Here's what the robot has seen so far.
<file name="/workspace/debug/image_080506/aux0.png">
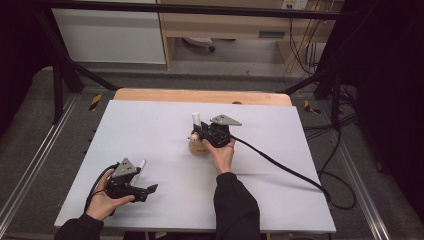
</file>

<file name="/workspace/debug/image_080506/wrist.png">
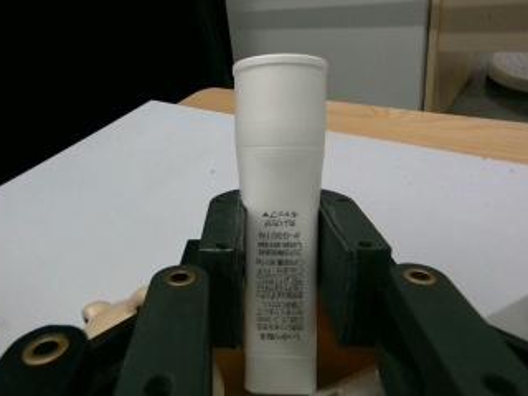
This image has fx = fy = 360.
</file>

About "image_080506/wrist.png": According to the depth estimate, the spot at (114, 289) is 226 mm from the camera.
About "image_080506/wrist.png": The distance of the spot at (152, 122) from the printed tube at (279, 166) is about 391 mm.
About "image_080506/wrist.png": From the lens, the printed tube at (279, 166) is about 76 mm away.
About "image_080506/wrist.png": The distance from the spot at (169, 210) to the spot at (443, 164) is 208 mm.
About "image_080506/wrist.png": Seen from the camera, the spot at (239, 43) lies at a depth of 1654 mm.
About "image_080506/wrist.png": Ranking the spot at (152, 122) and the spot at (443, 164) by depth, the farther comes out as the spot at (152, 122).
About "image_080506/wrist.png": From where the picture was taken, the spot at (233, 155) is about 332 mm away.
